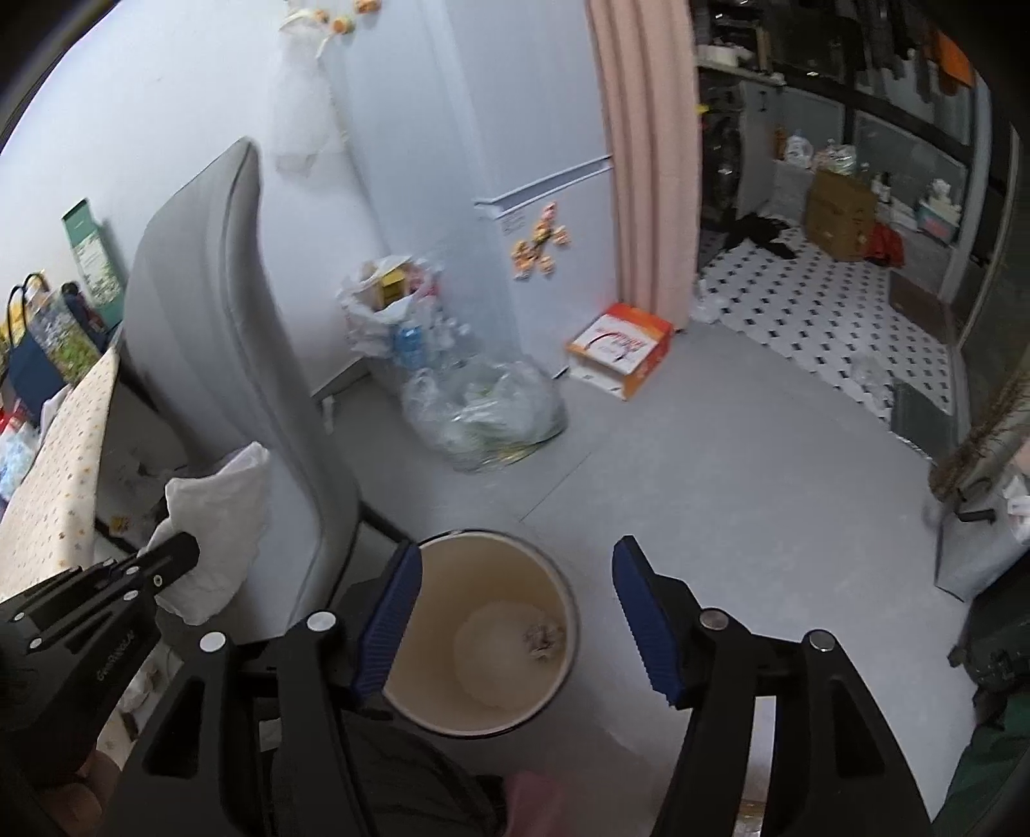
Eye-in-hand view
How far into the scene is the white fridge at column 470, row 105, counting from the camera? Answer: 51.8 centimeters
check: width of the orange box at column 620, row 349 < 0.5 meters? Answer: yep
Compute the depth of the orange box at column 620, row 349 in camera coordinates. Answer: 105.6 centimeters
